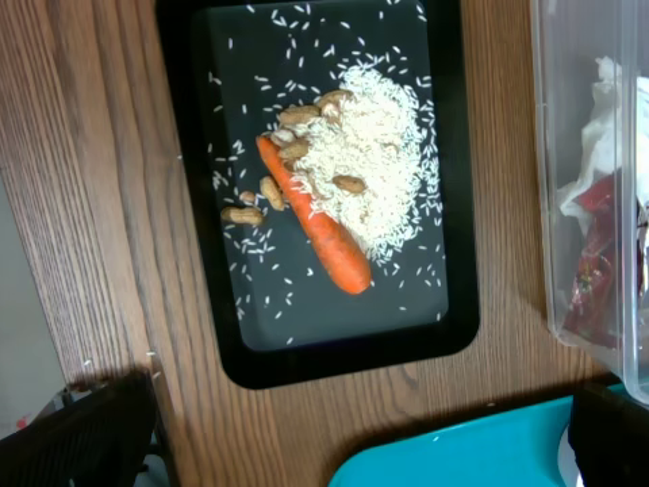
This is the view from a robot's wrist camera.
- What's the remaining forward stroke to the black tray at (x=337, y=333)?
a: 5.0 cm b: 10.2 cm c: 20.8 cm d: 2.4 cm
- c
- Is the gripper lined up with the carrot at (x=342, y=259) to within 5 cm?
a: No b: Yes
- a
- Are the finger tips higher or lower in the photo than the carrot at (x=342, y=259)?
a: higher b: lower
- b
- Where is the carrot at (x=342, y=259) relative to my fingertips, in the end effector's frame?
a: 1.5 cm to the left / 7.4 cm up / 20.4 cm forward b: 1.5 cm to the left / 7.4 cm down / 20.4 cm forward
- b
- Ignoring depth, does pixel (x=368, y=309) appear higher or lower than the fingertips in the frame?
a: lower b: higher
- b
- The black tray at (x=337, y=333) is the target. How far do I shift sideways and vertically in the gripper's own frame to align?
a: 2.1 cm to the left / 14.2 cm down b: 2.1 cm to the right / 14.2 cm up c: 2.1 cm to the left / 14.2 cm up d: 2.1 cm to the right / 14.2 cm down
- a
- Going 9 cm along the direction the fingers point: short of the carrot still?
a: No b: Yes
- b
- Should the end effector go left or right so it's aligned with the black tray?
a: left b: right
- a
